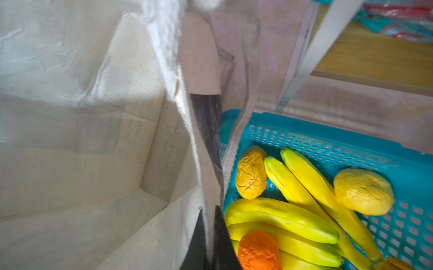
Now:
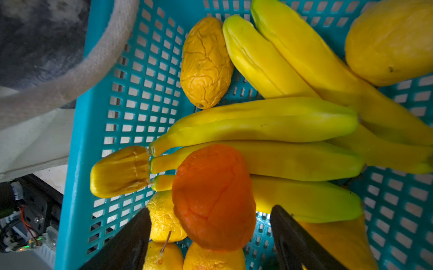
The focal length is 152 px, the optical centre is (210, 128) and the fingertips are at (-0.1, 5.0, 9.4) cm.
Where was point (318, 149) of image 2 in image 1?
[318, 248]
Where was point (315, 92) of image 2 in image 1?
[317, 203]
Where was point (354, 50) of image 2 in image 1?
[337, 192]
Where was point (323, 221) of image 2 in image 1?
out of view
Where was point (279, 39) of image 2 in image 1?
[297, 173]
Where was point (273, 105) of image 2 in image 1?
[293, 213]
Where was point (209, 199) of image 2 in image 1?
out of view
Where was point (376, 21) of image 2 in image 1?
[346, 187]
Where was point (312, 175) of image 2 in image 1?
[315, 261]
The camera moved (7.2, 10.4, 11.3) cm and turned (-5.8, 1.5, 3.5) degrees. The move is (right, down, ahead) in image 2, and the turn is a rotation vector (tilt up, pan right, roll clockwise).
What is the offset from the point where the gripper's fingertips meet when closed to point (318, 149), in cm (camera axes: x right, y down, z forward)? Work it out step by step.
Match in image 1: (318, 248)
Lens distortion: small, but non-square pixels can throw off triangulation
Depth by eye ≈ 10.6 cm
Right of the camera = (x − centre x) × depth ÷ focal length = (318 − 210) × 10.6 ÷ 152 = 7.5 cm
Down from the camera = (y − centre y) × depth ÷ focal length = (149 − 128) × 10.6 ÷ 152 = 1.5 cm
Offset = (right, down, depth) − fingertips = (7.5, 1.5, 10.6) − (-0.1, 5.0, 9.4) = (7.6, -3.5, 1.2) cm
Between the fingers? no
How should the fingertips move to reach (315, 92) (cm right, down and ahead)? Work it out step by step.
Match in image 1: (317, 203)
Lens distortion: small, but non-square pixels can throw off triangulation
Depth by eye ≈ 13.6 cm
Right of the camera ≈ 9.4 cm
Down from the camera ≈ -3.0 cm
Offset = (right, down, depth) − fingertips = (9.4, -3.0, 13.6) − (-0.1, 5.0, 9.4) = (9.5, -8.0, 4.2) cm
Between the fingers? no
